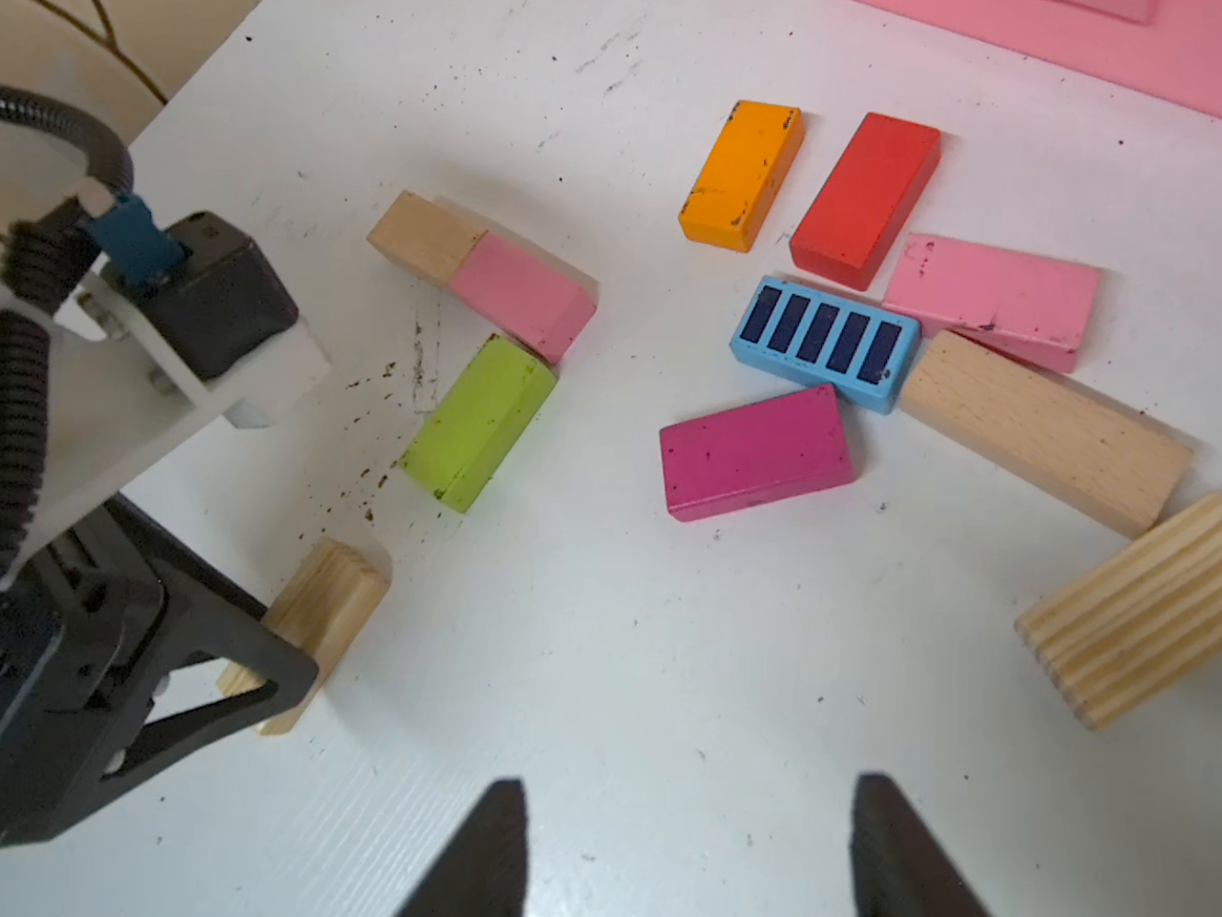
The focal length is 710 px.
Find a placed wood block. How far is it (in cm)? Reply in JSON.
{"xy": [844, 235], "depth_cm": 25.3}
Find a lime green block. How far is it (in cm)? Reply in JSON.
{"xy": [480, 419], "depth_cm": 26.6}
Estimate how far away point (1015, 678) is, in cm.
19.5
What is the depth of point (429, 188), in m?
0.349
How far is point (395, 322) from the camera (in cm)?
31.9
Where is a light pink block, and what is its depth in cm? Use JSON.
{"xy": [1012, 300], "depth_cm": 22.5}
